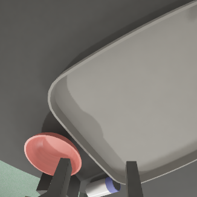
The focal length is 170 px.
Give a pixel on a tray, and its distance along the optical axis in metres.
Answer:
(159, 92), 0.209 metres

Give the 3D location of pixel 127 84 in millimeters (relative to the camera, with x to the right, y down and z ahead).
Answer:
(37, -18, 208)

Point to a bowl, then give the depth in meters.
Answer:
(51, 152), 0.274 meters

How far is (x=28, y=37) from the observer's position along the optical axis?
0.193 m

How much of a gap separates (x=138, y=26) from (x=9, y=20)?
16.6cm

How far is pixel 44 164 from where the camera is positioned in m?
0.268

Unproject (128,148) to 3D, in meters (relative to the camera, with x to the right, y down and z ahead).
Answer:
(0.047, 0.080, 0.256)

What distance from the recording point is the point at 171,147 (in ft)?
0.822

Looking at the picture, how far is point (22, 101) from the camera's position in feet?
0.776

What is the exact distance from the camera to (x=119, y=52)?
0.190 metres

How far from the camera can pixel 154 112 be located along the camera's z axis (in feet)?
0.730

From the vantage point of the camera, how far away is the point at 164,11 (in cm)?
16.5

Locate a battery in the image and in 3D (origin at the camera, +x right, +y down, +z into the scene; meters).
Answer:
(102,187), at (0.005, 0.163, 0.274)

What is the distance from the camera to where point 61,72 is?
211 mm
